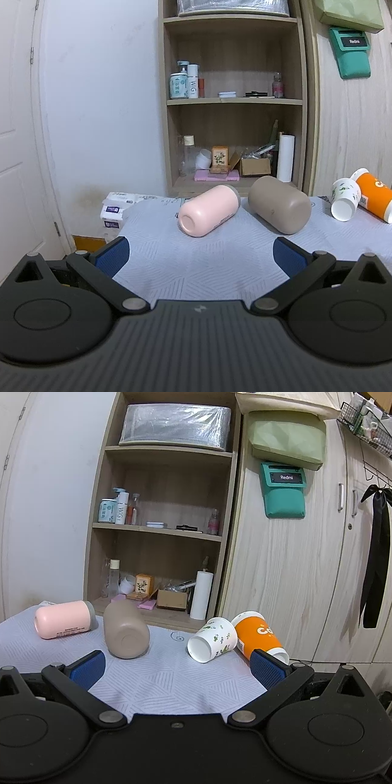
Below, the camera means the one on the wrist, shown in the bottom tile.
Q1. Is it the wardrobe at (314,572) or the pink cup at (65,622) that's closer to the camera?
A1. the pink cup

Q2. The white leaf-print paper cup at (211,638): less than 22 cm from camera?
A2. no

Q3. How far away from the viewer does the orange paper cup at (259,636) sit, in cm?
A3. 39.6 cm

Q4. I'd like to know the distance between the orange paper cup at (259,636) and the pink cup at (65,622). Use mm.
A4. 356 mm

